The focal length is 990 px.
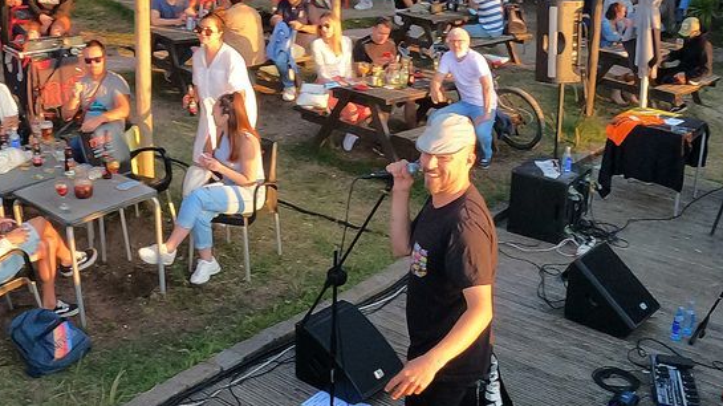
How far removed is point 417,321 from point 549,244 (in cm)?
453

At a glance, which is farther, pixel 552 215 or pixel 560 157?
pixel 560 157

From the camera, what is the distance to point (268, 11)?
15.7 m

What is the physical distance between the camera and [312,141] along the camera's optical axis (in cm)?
1118

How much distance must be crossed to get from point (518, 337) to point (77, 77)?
486cm

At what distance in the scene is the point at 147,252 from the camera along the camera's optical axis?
7.55 meters

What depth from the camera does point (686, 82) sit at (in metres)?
12.3

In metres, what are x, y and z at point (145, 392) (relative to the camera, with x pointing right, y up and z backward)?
(-1.37, -1.20, -6.09)

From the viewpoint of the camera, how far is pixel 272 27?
14.4 meters

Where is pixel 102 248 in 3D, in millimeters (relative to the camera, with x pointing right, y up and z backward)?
(-2124, -371, -7926)

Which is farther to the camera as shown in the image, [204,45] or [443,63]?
[443,63]

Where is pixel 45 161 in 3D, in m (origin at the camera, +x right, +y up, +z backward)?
(-2.53, 0.34, -7.76)

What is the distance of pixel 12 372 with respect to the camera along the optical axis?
20.7 feet

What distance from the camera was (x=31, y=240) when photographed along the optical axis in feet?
21.8

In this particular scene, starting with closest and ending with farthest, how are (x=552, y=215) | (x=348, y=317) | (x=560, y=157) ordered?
1. (x=348, y=317)
2. (x=552, y=215)
3. (x=560, y=157)

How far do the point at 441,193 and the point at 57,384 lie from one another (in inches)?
124

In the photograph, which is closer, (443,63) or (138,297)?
(138,297)

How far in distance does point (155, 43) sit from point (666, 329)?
8439 millimetres

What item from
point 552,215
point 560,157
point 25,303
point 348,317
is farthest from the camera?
point 560,157

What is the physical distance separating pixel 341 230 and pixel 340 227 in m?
0.03

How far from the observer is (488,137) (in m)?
10.3

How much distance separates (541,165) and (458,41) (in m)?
1.43

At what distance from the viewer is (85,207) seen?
22.3ft
